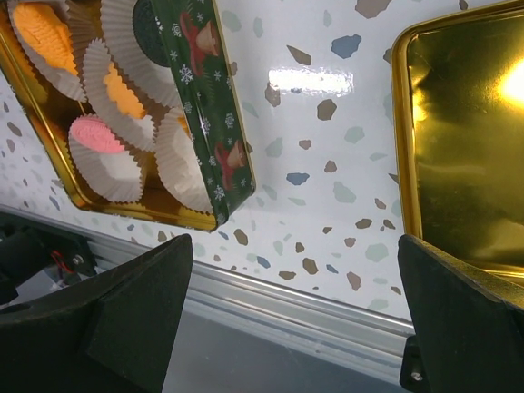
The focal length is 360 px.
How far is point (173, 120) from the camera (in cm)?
25.9
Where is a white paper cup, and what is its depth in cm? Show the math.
Location: (176, 159)
Endpoints: (164, 119), (190, 208)
Size in pixels = sqrt((190 - 164)**2 + (208 - 119)**2) = 93 px
Actual size ~ 7.6 cm
Distance = focal length * actual size / size in pixels = 360 * 7.6 / 93 = 29.4 cm
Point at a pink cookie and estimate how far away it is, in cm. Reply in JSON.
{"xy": [89, 131], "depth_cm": 30.1}
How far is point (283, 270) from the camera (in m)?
0.338
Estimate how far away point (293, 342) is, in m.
0.385
